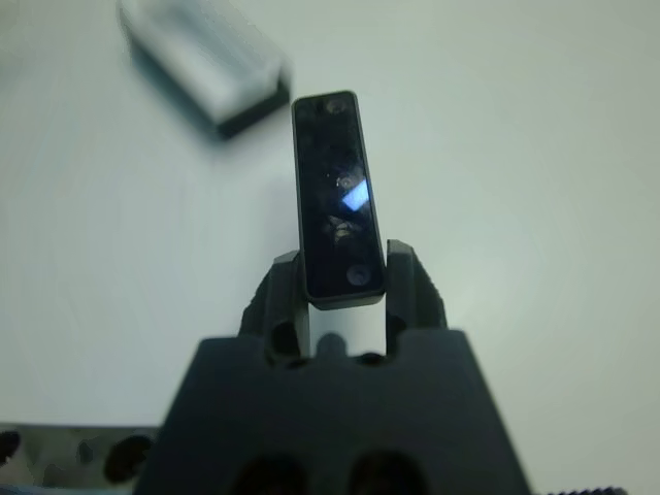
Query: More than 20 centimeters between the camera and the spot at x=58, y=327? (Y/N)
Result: N
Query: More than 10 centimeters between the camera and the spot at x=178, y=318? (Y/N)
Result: Y
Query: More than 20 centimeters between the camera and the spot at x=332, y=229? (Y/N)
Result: N
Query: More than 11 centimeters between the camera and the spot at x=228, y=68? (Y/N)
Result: Y
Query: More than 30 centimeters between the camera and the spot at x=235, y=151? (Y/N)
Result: N
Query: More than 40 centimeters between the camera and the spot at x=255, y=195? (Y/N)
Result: N
